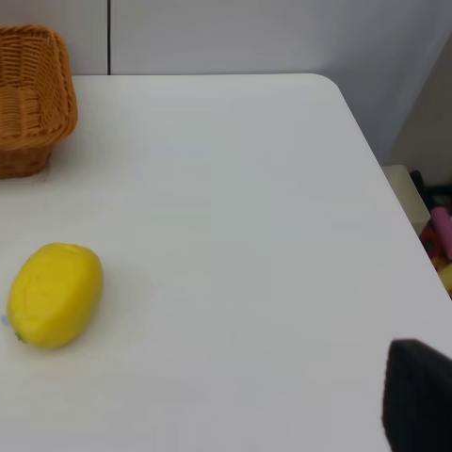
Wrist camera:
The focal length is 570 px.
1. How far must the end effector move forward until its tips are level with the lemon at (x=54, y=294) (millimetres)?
252 mm
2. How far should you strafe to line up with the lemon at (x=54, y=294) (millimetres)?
71 mm to the left
